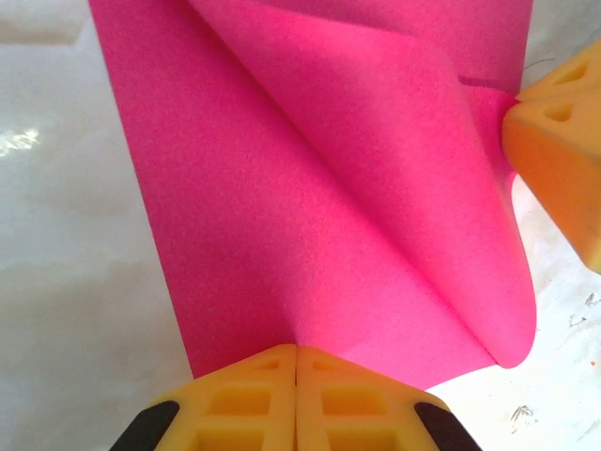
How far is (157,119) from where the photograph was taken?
0.214 feet

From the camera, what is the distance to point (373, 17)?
0.244 ft

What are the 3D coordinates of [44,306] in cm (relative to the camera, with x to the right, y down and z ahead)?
(-4.7, 1.5, 6.8)

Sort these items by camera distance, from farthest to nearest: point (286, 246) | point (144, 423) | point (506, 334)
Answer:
point (506, 334), point (286, 246), point (144, 423)

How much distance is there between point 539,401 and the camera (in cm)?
15.5

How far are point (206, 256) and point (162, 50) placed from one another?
0.039m

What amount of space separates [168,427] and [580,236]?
89 mm

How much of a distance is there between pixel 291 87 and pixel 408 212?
41 mm

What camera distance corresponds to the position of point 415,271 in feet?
0.332

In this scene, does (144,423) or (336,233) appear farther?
(336,233)

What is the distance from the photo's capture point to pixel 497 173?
0.332ft

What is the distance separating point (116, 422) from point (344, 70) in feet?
0.296

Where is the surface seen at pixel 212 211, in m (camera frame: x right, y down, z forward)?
(-0.016, -0.003, 0.075)

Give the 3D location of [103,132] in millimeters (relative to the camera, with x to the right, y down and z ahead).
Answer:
(-33, -17, 63)

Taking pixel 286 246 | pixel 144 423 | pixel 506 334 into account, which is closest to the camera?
pixel 144 423

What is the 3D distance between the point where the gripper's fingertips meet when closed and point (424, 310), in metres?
0.041

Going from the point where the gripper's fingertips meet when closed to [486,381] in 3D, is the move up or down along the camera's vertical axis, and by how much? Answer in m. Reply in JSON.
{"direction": "down", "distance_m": 0.021}

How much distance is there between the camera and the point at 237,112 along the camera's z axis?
0.070 meters

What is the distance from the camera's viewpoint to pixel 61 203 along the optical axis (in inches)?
2.53

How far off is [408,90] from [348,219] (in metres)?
0.031

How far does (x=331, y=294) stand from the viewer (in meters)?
0.092

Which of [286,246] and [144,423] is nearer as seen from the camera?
[144,423]

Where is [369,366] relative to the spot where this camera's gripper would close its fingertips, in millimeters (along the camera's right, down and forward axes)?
(21, 6, 13)

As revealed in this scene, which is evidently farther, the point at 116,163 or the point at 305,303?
the point at 305,303

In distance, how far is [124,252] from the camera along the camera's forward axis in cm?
7.1

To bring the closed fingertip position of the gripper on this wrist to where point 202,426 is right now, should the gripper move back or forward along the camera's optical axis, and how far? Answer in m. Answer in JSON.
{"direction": "back", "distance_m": 0.036}

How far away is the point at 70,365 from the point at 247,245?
4.3 cm
